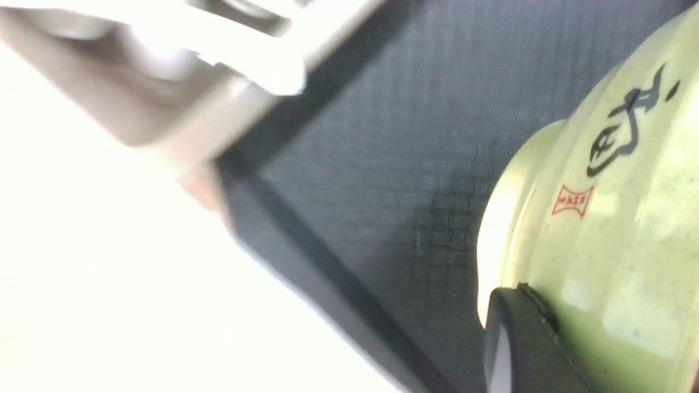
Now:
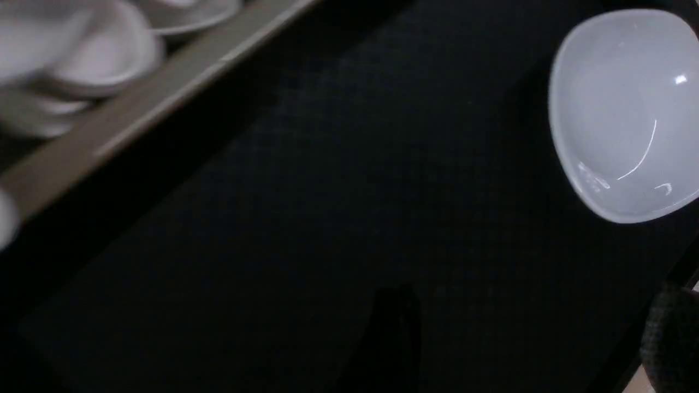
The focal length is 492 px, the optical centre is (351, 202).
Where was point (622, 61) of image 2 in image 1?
out of view
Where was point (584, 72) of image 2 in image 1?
out of view
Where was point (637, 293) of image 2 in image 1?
out of view
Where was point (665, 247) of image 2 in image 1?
out of view
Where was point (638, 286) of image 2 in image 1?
out of view
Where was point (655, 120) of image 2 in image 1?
out of view
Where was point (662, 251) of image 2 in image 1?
out of view
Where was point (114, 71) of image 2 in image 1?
out of view
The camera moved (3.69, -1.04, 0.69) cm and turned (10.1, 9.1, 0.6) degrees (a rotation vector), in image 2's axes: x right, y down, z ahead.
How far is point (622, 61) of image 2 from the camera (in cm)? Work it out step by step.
In image 1: out of view, so can't triangulate
Estimated depth ≈ 35.0 cm
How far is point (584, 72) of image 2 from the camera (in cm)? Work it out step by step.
In image 1: out of view, so can't triangulate
Estimated depth ≈ 35.2 cm
